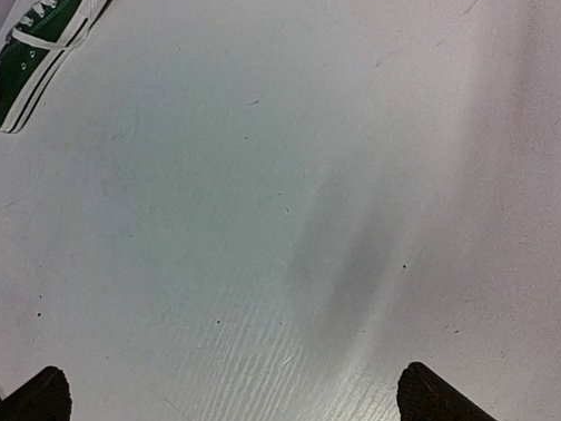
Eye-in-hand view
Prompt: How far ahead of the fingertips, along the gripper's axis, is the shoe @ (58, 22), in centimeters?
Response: About 34.4 centimeters.

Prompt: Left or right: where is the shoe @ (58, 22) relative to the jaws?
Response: Left.

